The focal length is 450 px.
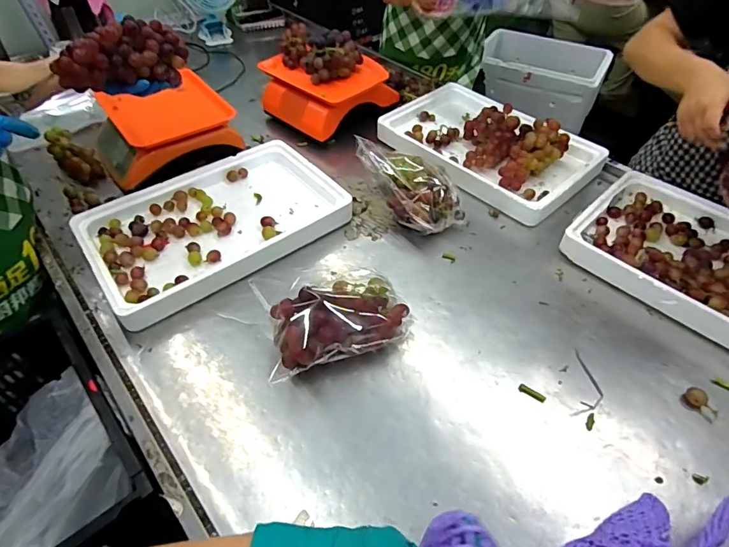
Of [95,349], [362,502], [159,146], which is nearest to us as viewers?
[362,502]

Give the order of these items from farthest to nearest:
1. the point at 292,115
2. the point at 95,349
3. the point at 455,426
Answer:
the point at 292,115 > the point at 95,349 > the point at 455,426

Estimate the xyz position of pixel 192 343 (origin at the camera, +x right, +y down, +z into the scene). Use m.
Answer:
(-0.291, 0.118, 0.755)

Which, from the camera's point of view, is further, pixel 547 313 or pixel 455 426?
pixel 547 313

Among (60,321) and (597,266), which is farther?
(597,266)

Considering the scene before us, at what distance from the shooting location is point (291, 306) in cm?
68.0

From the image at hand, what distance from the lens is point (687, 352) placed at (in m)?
0.74

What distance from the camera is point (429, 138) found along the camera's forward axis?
1.16 metres

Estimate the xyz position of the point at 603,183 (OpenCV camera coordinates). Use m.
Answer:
(0.590, -0.222, 1.102)

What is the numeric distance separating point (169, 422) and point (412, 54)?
1350 millimetres

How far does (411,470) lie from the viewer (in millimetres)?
599

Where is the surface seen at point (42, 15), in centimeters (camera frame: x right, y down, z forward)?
(-108.3, -86.6, 150.3)

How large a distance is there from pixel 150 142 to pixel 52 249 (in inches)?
11.75

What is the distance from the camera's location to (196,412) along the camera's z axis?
26.27 inches

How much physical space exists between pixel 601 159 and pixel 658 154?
0.392ft

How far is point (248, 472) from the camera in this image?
1.987ft

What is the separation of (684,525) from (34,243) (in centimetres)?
113.9

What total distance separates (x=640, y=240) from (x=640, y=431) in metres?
0.42

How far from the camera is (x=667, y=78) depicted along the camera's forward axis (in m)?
0.82

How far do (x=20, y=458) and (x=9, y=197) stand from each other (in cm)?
48.1

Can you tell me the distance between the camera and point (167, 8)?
1.79m

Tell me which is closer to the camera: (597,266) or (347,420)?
(347,420)

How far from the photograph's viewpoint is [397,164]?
96.8 cm
